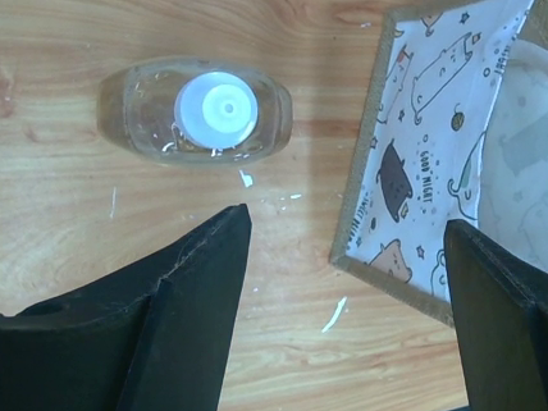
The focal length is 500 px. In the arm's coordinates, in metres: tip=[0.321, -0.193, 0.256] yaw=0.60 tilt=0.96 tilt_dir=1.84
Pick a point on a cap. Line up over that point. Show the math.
Cap: pixel (217, 104)
Going straight down, the gripper lands at: (212, 188)
Gap right in the picture ≈ -0.030 m
Gap up in the picture ≈ 0.039 m
Picture right, in the arm's axes = (cos(yaw), sin(yaw)) = (cos(0.60), sin(0.60)) = (0.825, 0.565)
Picture up, in the arm's axes = (-sin(yaw), cos(yaw)) = (-0.565, 0.825)
Move = gap right × picture right + gap up × picture up = -0.030 × (0.825, 0.565) + 0.039 × (-0.565, 0.825) = (-0.047, 0.015) m
New position = tip + move = (0.321, -0.193) + (-0.047, 0.015) = (0.274, -0.178) m
Distance to move = √((-0.047)² + 0.015²) = 0.049 m
Already lined up (within 0.02 m)? 0.049 ≥ 0.02, so no
